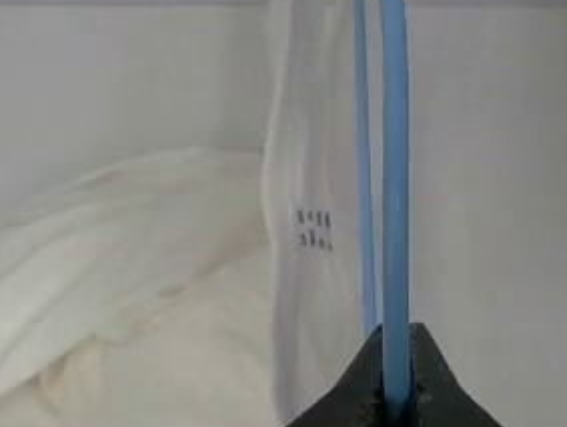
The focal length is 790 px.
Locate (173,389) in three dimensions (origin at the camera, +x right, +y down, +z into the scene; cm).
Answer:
(-5.9, 9.7, 44.4)

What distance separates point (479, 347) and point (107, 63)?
0.350 meters

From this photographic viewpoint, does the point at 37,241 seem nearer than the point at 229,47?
Yes

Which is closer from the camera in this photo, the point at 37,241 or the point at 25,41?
the point at 37,241

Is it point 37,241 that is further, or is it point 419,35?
point 419,35

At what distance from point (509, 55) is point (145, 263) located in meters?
0.329

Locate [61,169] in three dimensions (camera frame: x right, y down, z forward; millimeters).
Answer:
(-155, -31, 591)

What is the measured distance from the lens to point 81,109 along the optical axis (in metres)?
0.610

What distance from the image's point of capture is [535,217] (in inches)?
21.51

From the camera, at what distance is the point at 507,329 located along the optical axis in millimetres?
514

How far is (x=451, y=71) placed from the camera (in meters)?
0.603

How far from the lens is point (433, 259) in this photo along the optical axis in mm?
539

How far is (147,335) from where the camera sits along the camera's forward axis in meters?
0.450

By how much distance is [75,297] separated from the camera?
1.550 feet

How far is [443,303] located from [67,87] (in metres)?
0.323

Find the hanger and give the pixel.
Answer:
(393, 107)

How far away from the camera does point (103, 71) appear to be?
0.623 metres

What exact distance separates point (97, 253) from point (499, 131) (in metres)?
0.299
